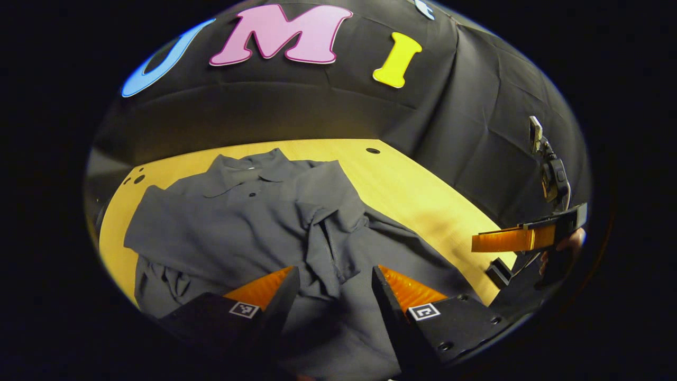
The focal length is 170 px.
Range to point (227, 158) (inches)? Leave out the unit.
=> 14.3
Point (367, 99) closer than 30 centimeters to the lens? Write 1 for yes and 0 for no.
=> 0
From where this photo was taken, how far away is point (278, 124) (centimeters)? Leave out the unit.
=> 48.0
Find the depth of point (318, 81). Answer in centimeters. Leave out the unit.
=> 38.7
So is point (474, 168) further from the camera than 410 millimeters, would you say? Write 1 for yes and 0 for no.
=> 1
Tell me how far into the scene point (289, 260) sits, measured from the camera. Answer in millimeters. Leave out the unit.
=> 172
